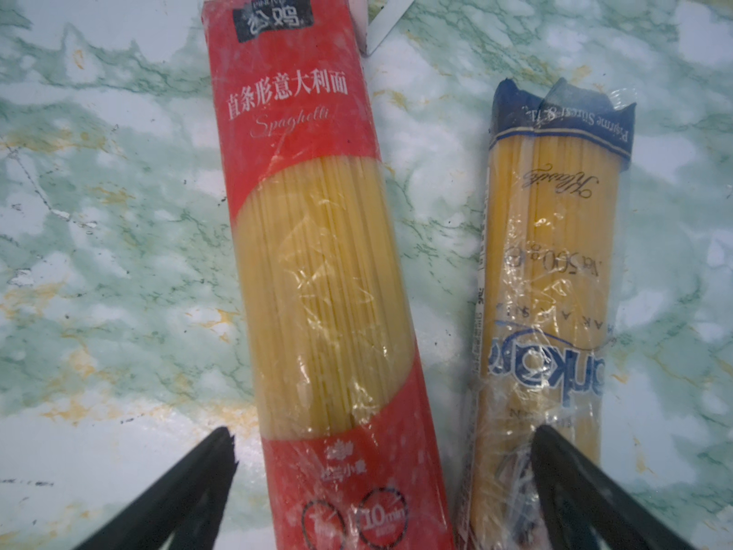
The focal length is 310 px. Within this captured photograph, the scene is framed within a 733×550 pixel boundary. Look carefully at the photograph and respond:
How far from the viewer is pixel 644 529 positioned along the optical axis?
0.196 feet

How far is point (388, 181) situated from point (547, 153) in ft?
0.263

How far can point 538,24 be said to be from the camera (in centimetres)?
18.6

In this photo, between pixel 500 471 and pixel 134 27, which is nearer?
pixel 500 471

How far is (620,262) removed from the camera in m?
0.148

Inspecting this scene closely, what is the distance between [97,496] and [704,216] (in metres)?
0.358

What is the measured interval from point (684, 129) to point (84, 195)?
0.352 m

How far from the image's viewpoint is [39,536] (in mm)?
157

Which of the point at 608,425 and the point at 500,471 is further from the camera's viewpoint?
the point at 608,425

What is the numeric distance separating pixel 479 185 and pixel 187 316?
174 mm

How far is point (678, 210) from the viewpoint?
173mm

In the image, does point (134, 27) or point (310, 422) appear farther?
point (134, 27)

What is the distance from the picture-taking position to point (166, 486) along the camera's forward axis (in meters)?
0.071

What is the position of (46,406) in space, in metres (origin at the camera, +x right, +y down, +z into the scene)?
(-0.159, 0.061, 0.163)

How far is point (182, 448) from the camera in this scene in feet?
0.527

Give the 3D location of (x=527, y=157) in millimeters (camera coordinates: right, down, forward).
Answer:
(79, -53, 145)

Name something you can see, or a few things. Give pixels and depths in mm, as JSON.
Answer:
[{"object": "red-ended bag", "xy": [312, 239], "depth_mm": 138}, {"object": "gold-labelled blue-ended bag", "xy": [550, 262], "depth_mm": 135}]

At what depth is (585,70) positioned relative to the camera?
18.3cm
